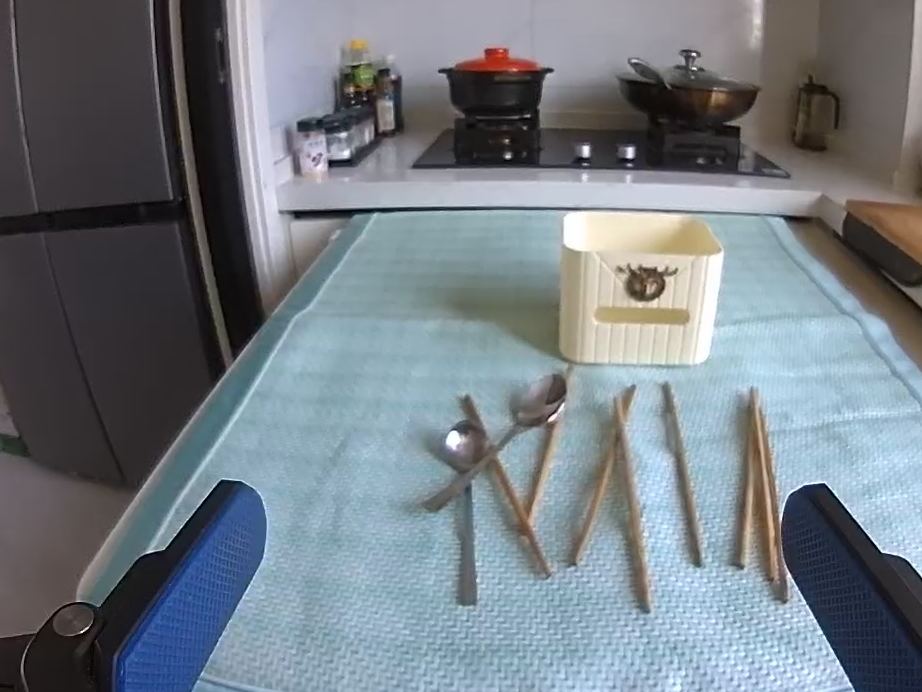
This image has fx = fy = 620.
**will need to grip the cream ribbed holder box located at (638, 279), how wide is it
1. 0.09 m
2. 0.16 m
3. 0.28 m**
2. 0.16 m

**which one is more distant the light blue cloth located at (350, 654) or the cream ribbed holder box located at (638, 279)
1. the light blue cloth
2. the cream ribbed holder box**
2. the cream ribbed holder box

